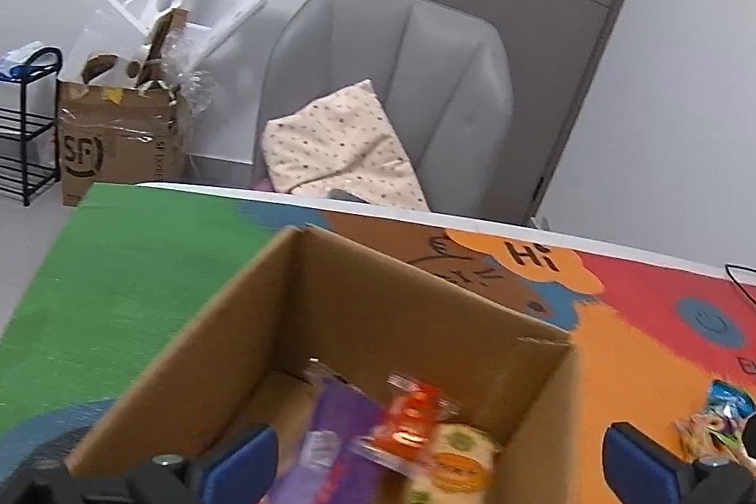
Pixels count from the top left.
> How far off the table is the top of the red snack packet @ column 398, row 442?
0.053 metres
